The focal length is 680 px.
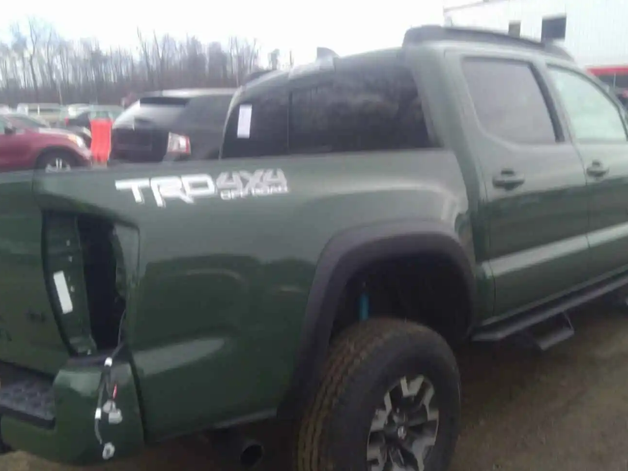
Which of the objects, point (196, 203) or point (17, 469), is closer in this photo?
point (196, 203)

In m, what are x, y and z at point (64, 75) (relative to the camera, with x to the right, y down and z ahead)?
(-15.87, -10.14, 44.09)

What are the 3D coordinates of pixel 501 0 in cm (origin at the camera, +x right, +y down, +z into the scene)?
(797, -994, 2946)

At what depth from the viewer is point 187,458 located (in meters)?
3.23

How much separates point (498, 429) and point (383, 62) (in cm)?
192

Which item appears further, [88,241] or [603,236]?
[603,236]

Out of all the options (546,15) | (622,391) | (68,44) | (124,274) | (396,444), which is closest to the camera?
(124,274)

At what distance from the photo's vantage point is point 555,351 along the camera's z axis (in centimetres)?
444

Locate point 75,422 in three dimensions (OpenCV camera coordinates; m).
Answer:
(-0.66, 0.52, 1.86)

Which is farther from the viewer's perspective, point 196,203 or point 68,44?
point 68,44

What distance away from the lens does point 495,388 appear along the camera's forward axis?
392 centimetres

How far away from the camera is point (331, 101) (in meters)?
3.66

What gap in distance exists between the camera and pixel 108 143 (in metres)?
9.62

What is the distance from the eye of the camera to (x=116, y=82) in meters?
38.8

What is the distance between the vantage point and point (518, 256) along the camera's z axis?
3235 mm

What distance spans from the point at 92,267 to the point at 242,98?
2.46 metres

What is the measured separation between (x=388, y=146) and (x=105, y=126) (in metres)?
8.93

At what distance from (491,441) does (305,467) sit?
52.1 inches

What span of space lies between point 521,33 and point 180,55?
16.7m

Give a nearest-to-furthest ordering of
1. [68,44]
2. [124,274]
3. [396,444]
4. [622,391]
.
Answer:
1. [124,274]
2. [396,444]
3. [622,391]
4. [68,44]

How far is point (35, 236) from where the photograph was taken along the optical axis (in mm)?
1978

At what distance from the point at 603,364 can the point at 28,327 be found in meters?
3.44

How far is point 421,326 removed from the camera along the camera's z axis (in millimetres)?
2681
